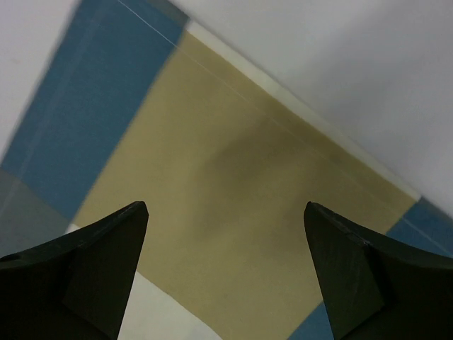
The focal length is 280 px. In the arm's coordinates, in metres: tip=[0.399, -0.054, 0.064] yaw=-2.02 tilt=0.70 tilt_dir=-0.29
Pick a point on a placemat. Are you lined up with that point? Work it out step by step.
Placemat: pixel (233, 163)
Spot straight below the gripper: (235, 185)
Gap right in the image ≈ -0.001 m
Gap up in the image ≈ 0.016 m
Image right, in the arm's axes = (cos(yaw), sin(yaw)) = (cos(-2.02), sin(-2.02)) = (-0.434, -0.901)
Image up, in the arm's axes = (-sin(yaw), cos(yaw)) = (0.901, -0.434)
Move = gap right × image right + gap up × image up = -0.001 × (-0.434, -0.901) + 0.016 × (0.901, -0.434) = (0.015, -0.006) m
Target = tip + move = (0.399, -0.054) + (0.015, -0.006) = (0.414, -0.060) m
Distance to move = √(0.015² + (-0.006)²) = 0.016 m
Lined up (within 0.02 m)? 0.016 < 0.02, so yes
